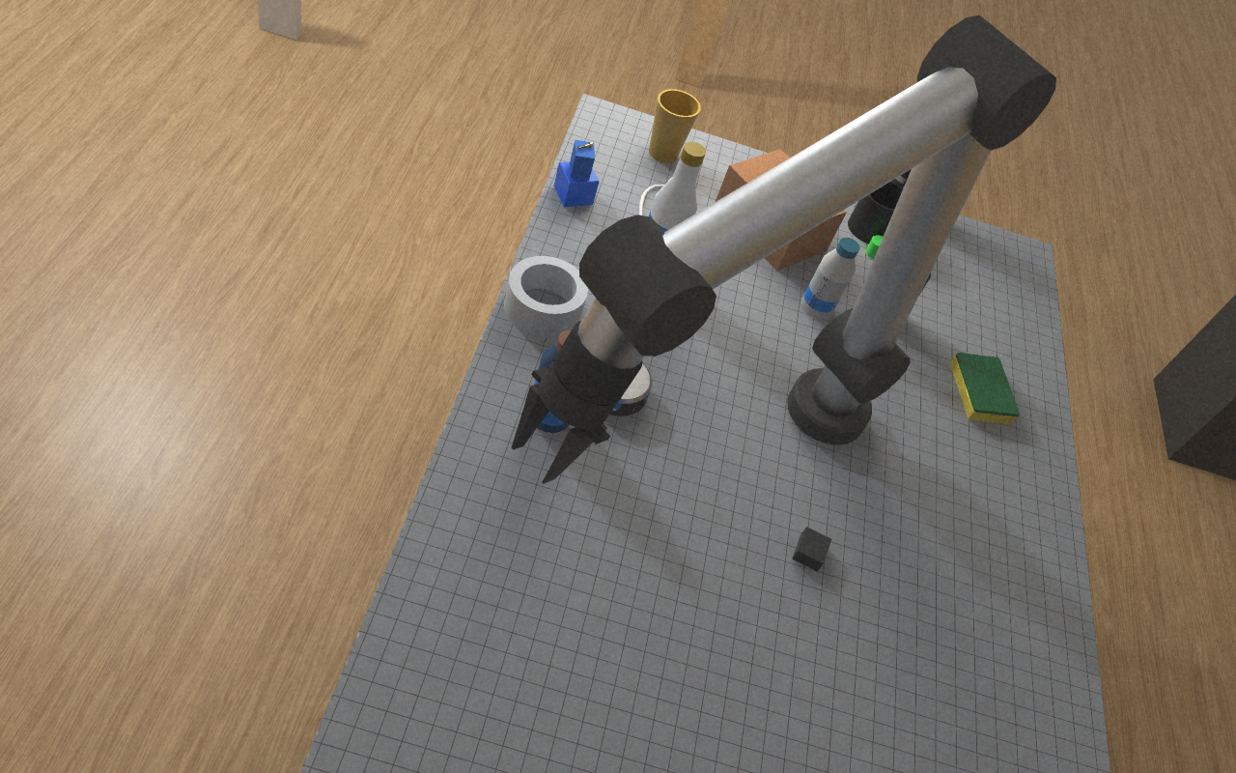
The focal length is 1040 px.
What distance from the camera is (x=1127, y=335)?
273.8cm

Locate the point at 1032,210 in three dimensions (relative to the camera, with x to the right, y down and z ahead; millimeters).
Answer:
(1195, -508, 3005)

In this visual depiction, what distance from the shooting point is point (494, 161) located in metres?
2.607

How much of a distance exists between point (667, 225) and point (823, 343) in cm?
26.8

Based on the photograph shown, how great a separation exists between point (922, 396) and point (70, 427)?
1478mm

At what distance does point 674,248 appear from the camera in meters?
0.888

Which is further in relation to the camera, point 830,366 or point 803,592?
point 830,366

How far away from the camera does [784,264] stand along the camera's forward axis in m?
1.589

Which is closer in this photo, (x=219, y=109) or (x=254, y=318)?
(x=254, y=318)

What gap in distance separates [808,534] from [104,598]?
3.825 ft

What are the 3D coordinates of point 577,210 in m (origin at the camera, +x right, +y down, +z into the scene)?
(-0.061, -0.266, 1.577)

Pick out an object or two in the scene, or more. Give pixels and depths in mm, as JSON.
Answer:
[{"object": "block", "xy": [811, 549], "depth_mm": 1255}, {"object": "bottle", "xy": [830, 279], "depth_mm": 1485}]

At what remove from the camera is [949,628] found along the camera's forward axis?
1252 millimetres

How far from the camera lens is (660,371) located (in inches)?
55.43

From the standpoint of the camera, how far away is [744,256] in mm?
903

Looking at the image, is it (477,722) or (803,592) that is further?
(803,592)

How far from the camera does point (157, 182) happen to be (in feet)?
7.571

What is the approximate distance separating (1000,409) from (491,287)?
1218 millimetres
